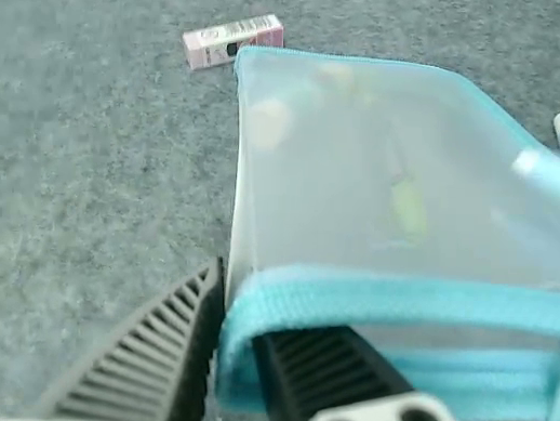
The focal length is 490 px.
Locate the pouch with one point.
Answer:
(370, 187)

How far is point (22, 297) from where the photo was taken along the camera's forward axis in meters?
0.187

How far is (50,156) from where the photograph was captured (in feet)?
0.723

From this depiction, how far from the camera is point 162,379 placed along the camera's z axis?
3.35 inches

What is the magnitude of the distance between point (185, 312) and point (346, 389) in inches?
1.52

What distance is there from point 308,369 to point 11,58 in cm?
24.2

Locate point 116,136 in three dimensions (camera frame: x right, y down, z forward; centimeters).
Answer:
(-7.7, -3.5, 22.8)

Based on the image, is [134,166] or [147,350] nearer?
[147,350]

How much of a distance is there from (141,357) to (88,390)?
1.1cm

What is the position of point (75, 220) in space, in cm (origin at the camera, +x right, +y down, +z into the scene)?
(-8.6, 0.4, 20.5)

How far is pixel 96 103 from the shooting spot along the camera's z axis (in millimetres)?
238

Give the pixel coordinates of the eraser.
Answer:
(232, 41)

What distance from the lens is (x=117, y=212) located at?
8.18 inches

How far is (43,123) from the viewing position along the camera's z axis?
0.753ft

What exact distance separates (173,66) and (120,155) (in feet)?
0.203

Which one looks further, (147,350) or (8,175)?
(8,175)

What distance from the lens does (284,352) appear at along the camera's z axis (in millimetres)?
93

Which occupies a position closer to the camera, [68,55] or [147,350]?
[147,350]

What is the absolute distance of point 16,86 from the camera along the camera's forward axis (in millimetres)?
241
